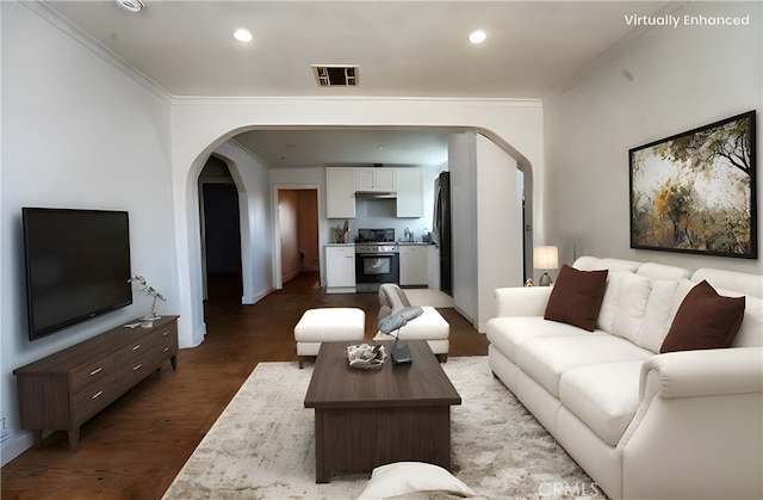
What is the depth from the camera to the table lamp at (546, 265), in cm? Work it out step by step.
Opposite edges: (546, 245), (546, 286)
Real size parallel to the image plane ~ 36.5 cm
Size in pixels = 286 - 245 = 41 px
Focal length ~ 400 px
Distance from the camera = focal length * real size / size in pixels = 400 * 36.5 / 41 = 356.1 cm
